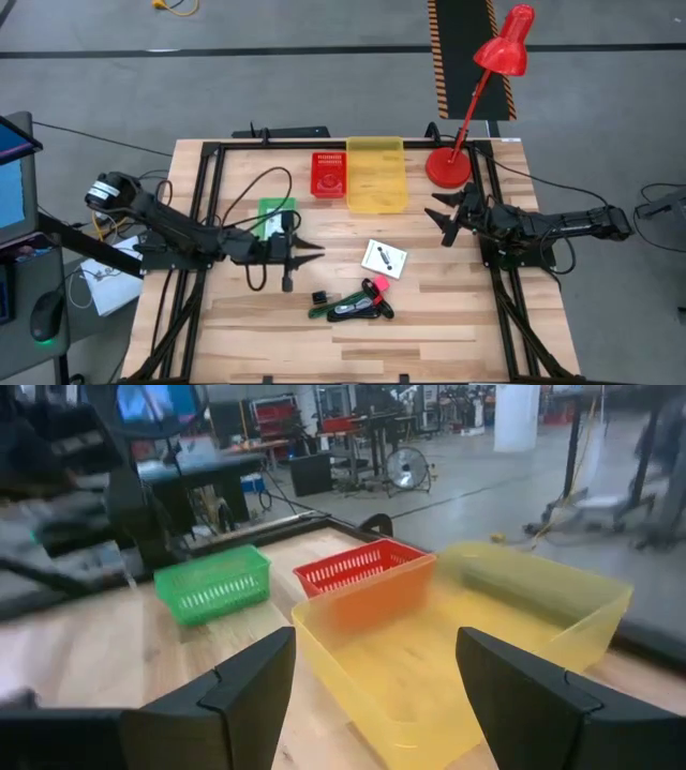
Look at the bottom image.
What is the separation between the fingertips and the red basket near x=359, y=568 in mm? Roughly is fine. 389
Sideways move to line up with the green basket near x=212, y=583, please. Report lengths in mm. Roughly is fine. 186 left
how far is the green basket near x=212, y=583 in front of gripper along the direction its pointing
Report lengths in mm. Roughly is fine. 334
